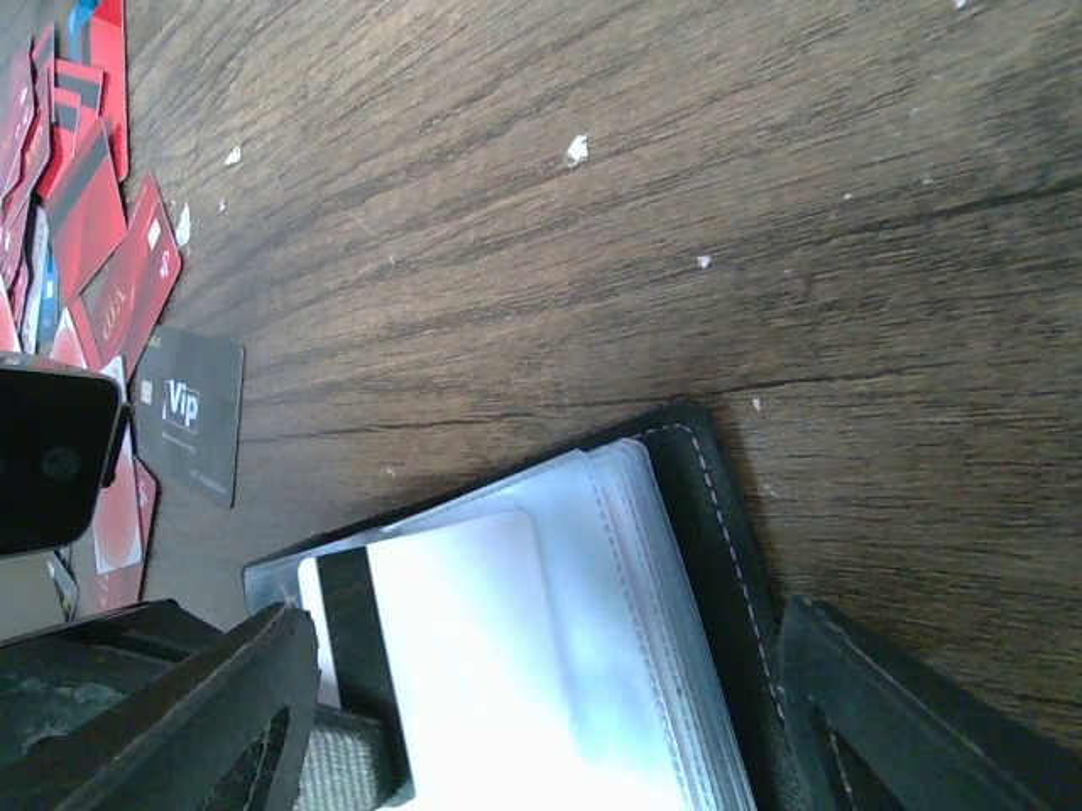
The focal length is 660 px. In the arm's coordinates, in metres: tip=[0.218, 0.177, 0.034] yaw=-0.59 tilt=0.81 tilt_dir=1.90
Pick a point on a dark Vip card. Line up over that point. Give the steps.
Dark Vip card: at (186, 396)
Going straight down, the gripper lands at: (602, 621)
Offset right in the picture ≈ -0.185 m
Offset up in the picture ≈ 0.040 m
Picture right, in the arm's axes = (cos(yaw), sin(yaw)) = (cos(-0.59), sin(-0.59)) = (0.831, -0.556)
Picture up, in the arm's axes = (-sin(yaw), cos(yaw)) = (0.556, 0.831)
Move = offset right * picture right + offset up * picture up = -0.185 * (0.831, -0.556) + 0.040 * (0.556, 0.831) = (-0.131, 0.136) m
New position = tip + move = (0.218, 0.177) + (-0.131, 0.136) = (0.087, 0.313) m
Length of the move = sqrt((-0.131)^2 + 0.136^2) = 0.189 m
Lined up already (within 0.02 m)? 0.189 >= 0.02, so no
